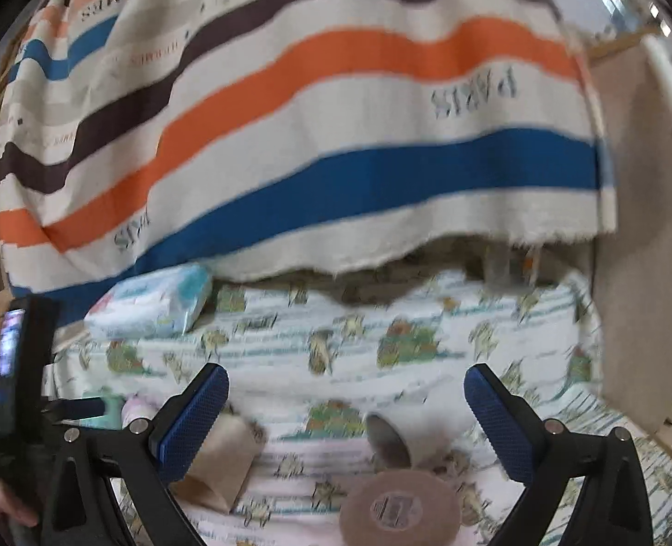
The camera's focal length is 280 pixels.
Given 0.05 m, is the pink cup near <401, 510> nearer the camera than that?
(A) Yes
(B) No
(B)

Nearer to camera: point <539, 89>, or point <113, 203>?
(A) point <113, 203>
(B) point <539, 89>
(B)

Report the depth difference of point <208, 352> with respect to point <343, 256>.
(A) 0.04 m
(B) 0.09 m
(A)

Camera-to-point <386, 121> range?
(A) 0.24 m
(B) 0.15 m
(A)

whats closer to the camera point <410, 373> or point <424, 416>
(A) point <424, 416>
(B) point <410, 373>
(A)

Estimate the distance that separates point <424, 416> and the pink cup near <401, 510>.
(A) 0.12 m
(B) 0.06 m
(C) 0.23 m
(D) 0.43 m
(A)

